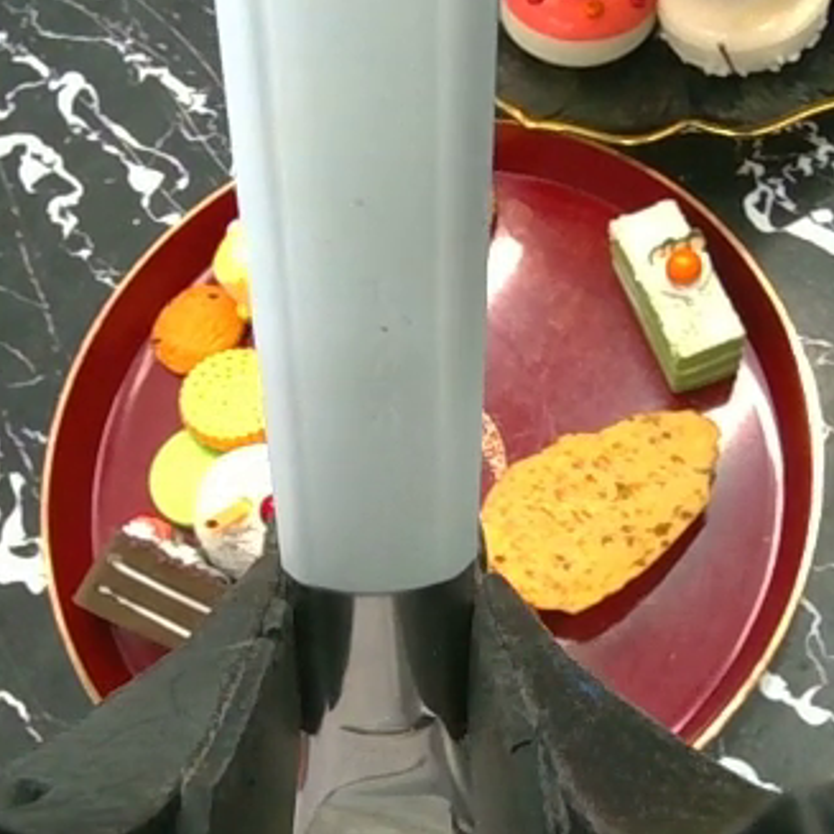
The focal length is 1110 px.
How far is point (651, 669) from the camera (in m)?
0.40
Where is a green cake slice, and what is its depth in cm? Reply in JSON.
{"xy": [677, 292], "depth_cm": 40.6}
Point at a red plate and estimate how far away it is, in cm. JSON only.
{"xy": [756, 519], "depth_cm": 40.8}
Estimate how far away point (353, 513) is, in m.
0.12
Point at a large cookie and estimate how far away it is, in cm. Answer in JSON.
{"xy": [598, 508], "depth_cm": 39.8}
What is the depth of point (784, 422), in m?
0.41
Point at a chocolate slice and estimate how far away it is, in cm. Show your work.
Pixel: (156, 585)
Edge pixels: (130, 629), (186, 535)
Apparent size = sqrt((186 - 130)^2 + (629 - 535)^2) = 109 px
True size ≈ 4.2 cm
Depth = focal length * true size / apparent size = 1110 * 4.2 / 109 = 42.8 cm
